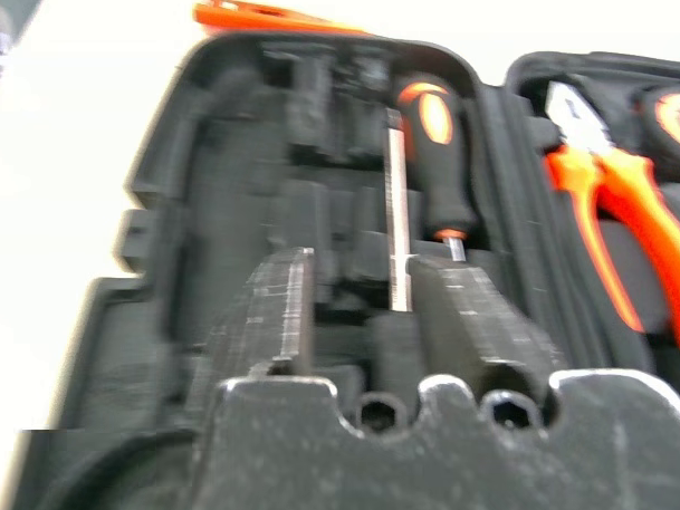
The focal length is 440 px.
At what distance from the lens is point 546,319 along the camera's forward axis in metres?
0.137

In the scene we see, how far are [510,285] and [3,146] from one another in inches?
8.50

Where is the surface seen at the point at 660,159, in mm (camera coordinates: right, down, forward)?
(137, -41, 190)

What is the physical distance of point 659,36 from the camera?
286 mm

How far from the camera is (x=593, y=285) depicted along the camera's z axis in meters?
0.148

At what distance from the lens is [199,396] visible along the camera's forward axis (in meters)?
0.064

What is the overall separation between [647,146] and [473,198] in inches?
3.57

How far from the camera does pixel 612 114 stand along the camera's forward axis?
0.202 m

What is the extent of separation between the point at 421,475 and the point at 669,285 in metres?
0.155

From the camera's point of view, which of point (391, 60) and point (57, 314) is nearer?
point (57, 314)

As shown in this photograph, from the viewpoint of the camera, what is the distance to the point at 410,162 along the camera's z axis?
177 mm

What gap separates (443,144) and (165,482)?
150 millimetres

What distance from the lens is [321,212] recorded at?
0.158 m

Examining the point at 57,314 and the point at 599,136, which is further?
the point at 599,136

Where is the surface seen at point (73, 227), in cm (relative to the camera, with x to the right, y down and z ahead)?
(-10.5, -1.1, 17.1)

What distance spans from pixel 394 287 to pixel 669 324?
96mm

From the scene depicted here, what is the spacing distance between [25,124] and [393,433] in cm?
22.2

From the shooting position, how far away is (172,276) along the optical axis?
14.6 cm

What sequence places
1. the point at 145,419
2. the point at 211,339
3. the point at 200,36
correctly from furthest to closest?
the point at 200,36 → the point at 145,419 → the point at 211,339

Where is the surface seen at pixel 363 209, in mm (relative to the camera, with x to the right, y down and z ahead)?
(9, -17, 163)

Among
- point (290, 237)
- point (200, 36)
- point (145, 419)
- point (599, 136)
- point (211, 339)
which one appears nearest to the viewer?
point (211, 339)

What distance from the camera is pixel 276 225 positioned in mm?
152

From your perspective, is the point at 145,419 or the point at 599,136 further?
the point at 599,136
